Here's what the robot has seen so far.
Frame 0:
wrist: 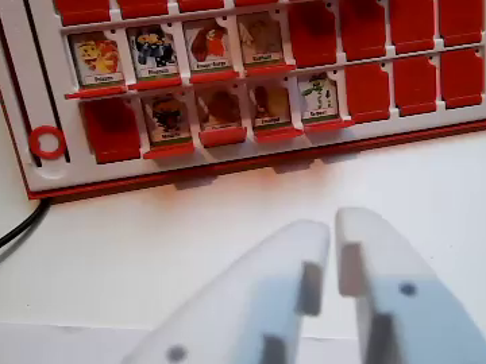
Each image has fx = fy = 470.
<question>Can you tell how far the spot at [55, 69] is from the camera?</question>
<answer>26.8 cm</answer>
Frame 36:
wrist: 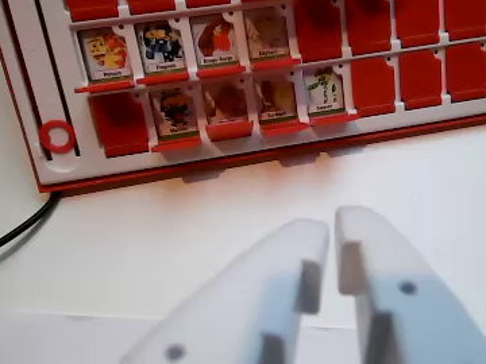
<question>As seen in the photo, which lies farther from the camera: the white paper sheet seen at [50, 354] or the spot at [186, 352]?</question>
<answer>the white paper sheet seen at [50, 354]</answer>
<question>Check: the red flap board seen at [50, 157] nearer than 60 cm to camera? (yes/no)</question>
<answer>yes</answer>
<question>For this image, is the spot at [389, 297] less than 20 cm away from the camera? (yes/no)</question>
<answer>yes</answer>
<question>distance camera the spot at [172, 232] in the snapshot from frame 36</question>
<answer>28.4 cm</answer>
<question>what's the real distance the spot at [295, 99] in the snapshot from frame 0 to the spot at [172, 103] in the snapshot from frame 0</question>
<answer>7.4 cm</answer>
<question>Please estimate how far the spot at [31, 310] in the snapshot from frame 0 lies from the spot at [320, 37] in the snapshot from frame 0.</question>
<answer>22.3 cm</answer>
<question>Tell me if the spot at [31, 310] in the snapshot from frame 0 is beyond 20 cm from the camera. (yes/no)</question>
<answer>yes</answer>
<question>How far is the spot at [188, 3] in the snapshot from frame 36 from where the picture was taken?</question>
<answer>26.6 cm</answer>
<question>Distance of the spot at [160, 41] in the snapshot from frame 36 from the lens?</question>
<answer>27.8 cm</answer>
